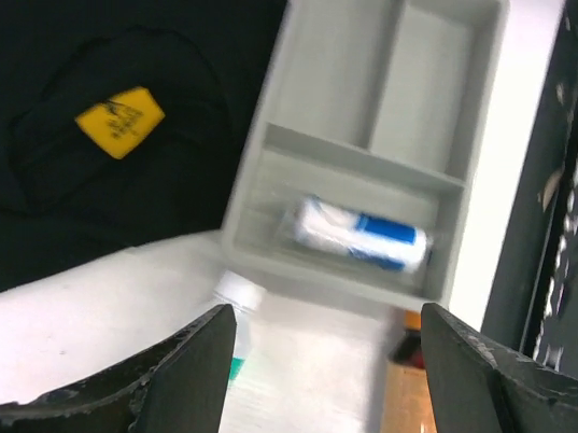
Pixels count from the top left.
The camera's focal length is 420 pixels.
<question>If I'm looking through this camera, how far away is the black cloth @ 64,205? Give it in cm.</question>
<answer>about 26.2 centimetres</answer>
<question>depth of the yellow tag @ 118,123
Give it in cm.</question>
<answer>about 25.4 centimetres</answer>
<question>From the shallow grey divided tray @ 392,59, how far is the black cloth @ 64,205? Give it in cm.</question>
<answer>about 24.6 centimetres</answer>
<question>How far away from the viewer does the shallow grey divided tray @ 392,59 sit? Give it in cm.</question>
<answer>about 30.8 centimetres</answer>
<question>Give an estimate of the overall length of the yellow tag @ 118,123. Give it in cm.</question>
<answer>about 4.5 centimetres</answer>
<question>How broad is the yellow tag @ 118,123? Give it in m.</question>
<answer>about 0.031 metres</answer>
